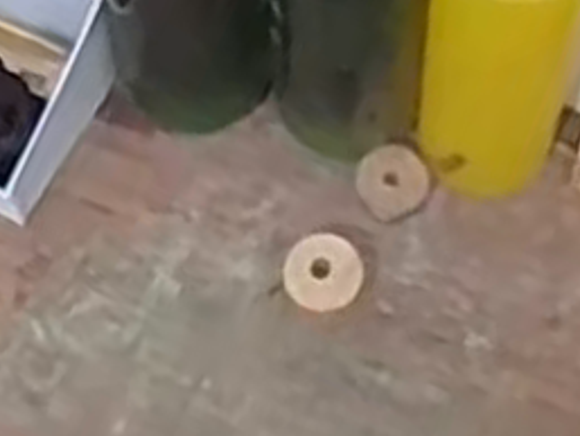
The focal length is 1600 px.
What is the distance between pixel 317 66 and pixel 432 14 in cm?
6.5

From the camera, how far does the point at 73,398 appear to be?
2.202 ft

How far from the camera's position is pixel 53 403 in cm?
67.0

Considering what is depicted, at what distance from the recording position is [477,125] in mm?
663

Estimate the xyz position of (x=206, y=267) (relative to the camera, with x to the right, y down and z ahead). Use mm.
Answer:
(-36, 21, 696)

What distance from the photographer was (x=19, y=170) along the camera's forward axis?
0.680m

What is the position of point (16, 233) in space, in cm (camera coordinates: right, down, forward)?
(-12.0, 0.7, 70.4)

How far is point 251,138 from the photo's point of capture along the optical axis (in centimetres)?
71.7

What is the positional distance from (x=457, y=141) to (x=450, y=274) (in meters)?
0.059

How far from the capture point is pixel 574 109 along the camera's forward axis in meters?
0.706

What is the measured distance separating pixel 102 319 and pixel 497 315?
0.550 feet

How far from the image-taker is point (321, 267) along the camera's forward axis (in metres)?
0.668

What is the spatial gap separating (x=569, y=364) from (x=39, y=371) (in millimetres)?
221

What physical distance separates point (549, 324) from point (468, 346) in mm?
36

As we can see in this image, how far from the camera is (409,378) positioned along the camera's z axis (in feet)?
2.209

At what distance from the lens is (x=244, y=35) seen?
0.671m

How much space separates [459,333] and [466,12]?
153 millimetres

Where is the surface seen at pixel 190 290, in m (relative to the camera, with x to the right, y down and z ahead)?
(-0.043, 0.031, 0.692)
